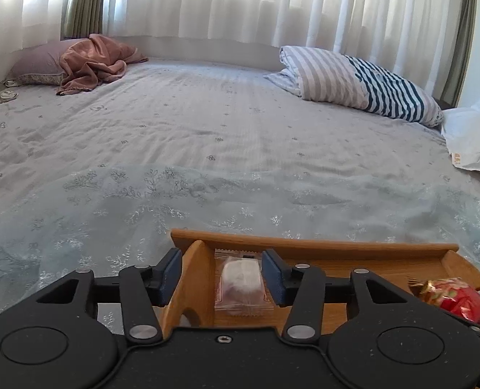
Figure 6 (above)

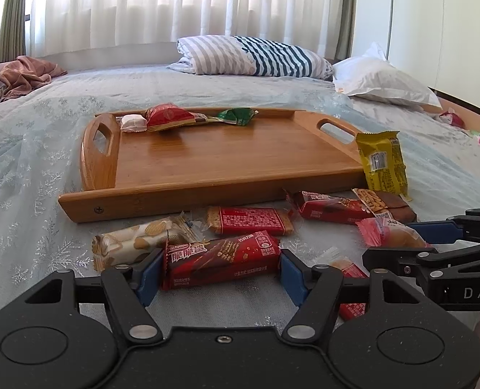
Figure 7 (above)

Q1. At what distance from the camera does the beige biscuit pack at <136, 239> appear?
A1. 15.0 centimeters

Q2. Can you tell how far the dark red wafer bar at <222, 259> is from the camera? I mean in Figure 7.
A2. 14.2 centimeters

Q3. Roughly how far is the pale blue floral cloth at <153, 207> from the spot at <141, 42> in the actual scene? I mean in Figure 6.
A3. 137.0 centimeters

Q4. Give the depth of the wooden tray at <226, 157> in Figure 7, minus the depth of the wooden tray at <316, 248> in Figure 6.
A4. 5.3 centimeters

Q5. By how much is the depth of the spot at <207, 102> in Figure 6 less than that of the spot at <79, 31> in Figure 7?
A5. 51.2 centimeters

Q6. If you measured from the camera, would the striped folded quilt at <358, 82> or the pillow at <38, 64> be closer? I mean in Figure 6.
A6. the pillow

